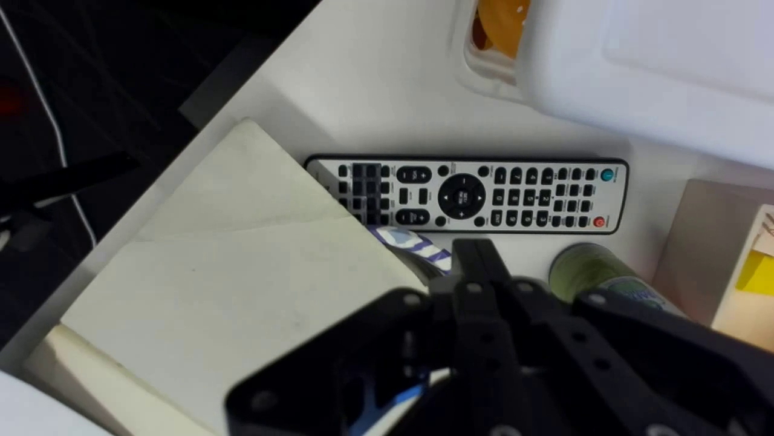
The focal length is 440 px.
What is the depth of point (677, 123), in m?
0.17
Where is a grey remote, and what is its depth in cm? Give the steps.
Pixel: (487, 195)
Opposite edges: (331, 193), (625, 196)
Apparent span = √((625 - 331)² + (196 - 193)²) = 294 px
Actual span ≈ 18.8 cm
Depth = focal length × actual span / apparent span = 440 × 18.8 / 294 = 28.1 cm
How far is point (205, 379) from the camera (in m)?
0.29
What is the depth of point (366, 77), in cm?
26.8
